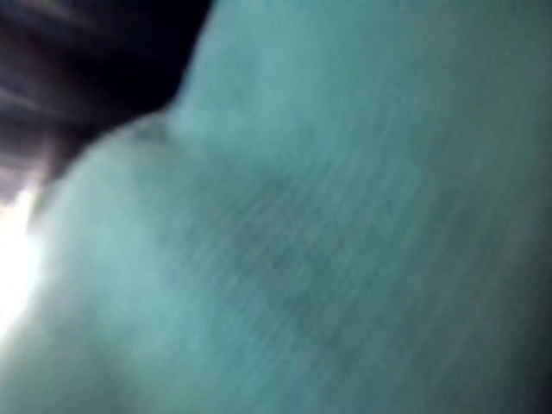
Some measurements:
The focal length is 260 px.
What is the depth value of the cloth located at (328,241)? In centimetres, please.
Around 4.2 centimetres.
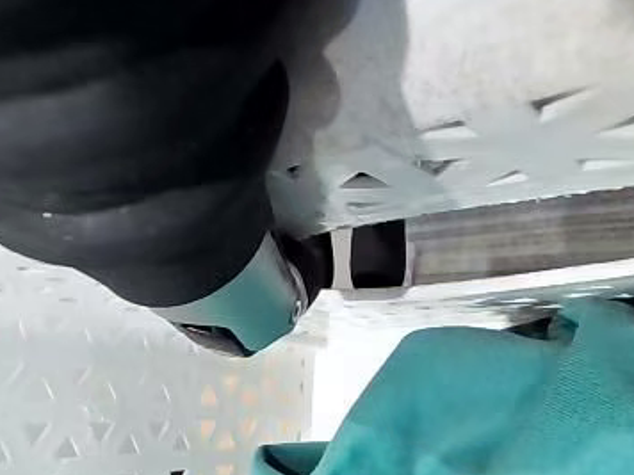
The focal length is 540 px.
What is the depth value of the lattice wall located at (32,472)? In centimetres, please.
Around 18.0 centimetres.
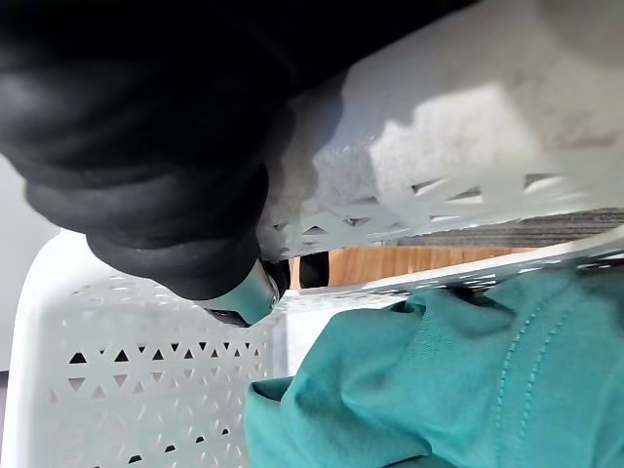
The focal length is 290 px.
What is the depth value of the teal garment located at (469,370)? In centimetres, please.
Around 11.3 centimetres.
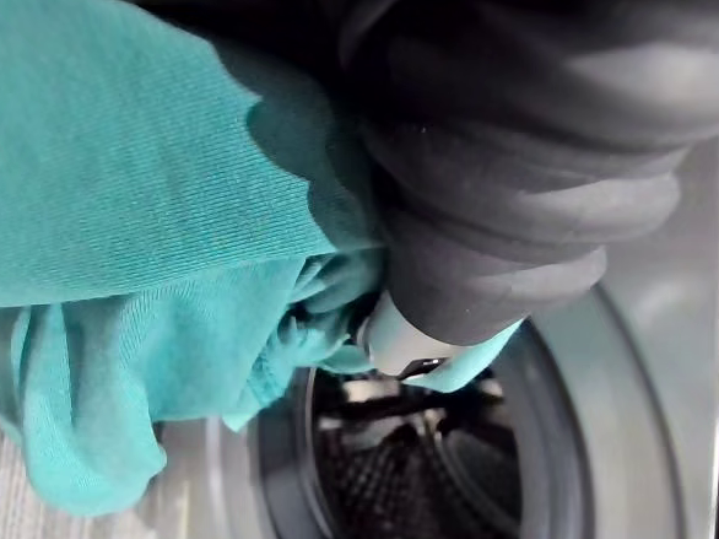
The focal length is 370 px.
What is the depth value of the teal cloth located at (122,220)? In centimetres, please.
Around 6.6 centimetres.
